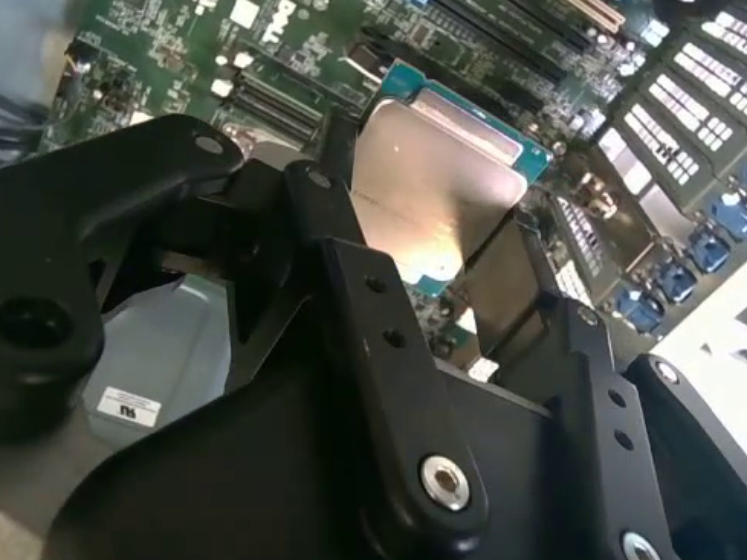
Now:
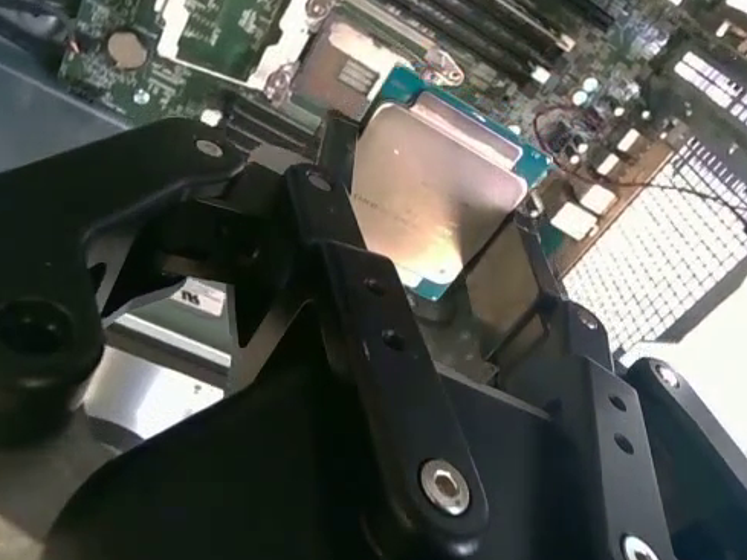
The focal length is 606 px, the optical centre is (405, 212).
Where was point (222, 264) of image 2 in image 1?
on the gripper
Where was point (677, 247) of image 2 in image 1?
hidden
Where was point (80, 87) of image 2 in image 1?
hidden
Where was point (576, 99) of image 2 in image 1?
hidden
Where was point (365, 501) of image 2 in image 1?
on the gripper
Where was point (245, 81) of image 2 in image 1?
hidden
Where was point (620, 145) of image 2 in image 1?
hidden
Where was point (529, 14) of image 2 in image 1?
hidden
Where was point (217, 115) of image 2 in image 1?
hidden
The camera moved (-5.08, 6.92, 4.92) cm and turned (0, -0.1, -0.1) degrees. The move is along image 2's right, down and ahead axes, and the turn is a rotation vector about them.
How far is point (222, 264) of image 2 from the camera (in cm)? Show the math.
In image 1: it moves with the camera, so can't triangulate
Estimated depth ≈ 10.3 cm
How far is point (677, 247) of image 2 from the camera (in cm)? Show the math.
In image 1: hidden, so can't triangulate
Estimated depth ≈ 28.8 cm
